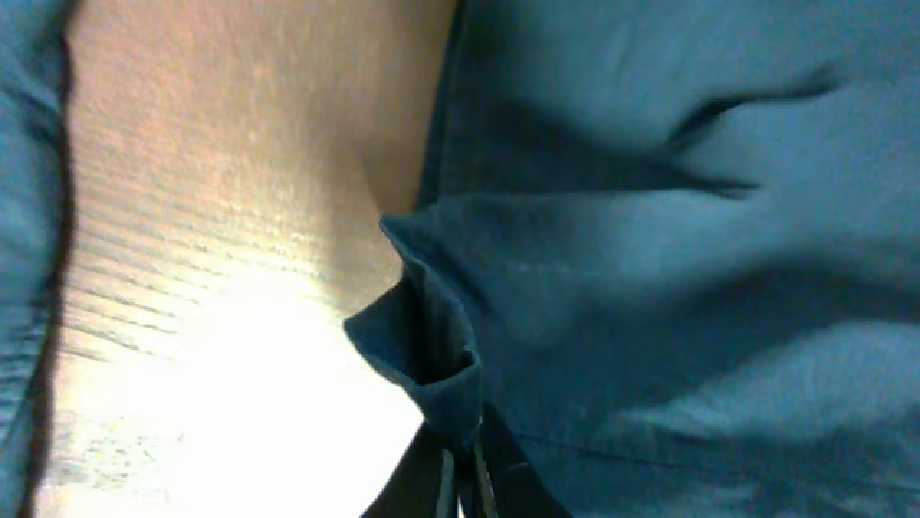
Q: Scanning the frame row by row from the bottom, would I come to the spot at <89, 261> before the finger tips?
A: No.
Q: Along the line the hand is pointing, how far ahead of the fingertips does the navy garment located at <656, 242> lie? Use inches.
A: 4 inches.
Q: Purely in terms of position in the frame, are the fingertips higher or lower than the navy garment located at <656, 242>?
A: Lower.
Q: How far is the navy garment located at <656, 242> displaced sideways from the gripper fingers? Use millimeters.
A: Right: 84 millimeters.
